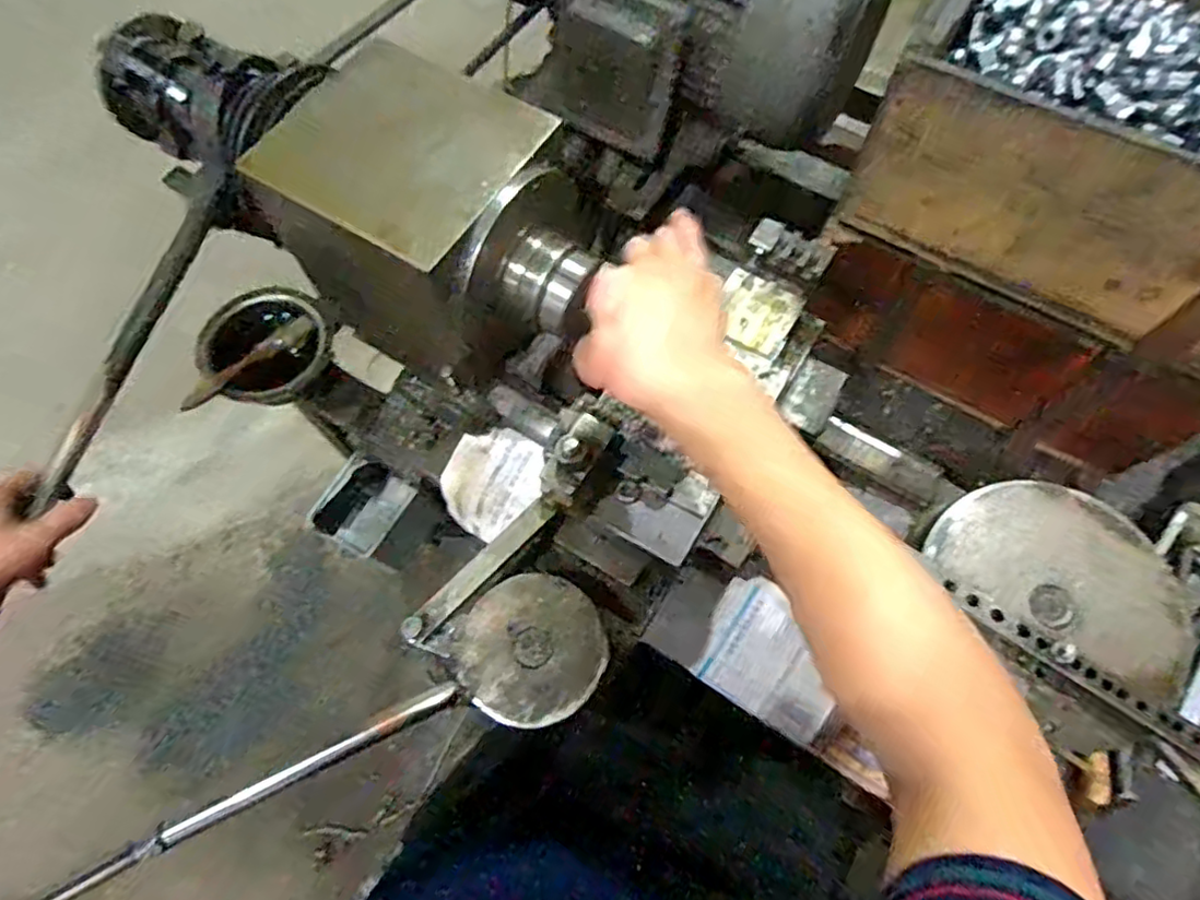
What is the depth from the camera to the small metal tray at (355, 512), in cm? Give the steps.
Edges: (387, 468), (334, 544)
Physical span across the view ~ 10.0 cm
Span in pixels = sqrt((387 - 334)**2 + (544 - 468)**2) = 93 px
Focal length ~ 680 px
Depth = focal length * physical span / span in pixels = 680 * 10.0 / 93 = 73.1 cm
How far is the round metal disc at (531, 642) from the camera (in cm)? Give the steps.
Edges: (451, 654), (610, 654)
Physical span across the view ~ 10.8 cm
Span in pixels = 610 - 451 = 159 px
Depth = focal length * physical span / span in pixels = 680 * 10.8 / 159 = 46.2 cm
